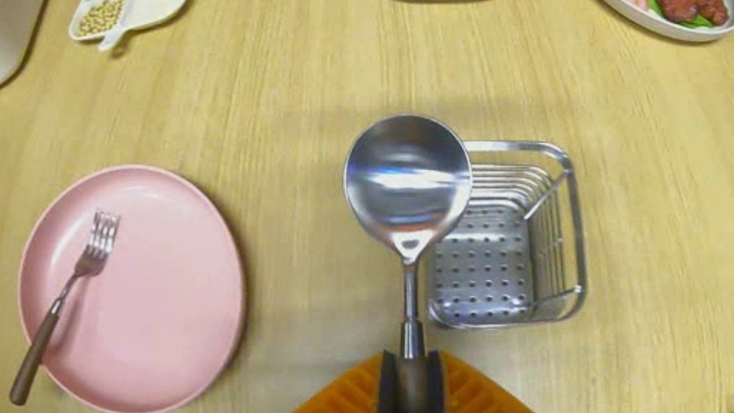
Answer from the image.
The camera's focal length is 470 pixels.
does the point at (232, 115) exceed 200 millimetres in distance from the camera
yes
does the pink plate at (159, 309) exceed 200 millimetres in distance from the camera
yes
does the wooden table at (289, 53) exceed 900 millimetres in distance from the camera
no
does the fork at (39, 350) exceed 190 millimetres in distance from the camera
yes
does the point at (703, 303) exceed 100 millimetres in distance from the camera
yes
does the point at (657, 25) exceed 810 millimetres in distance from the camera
no
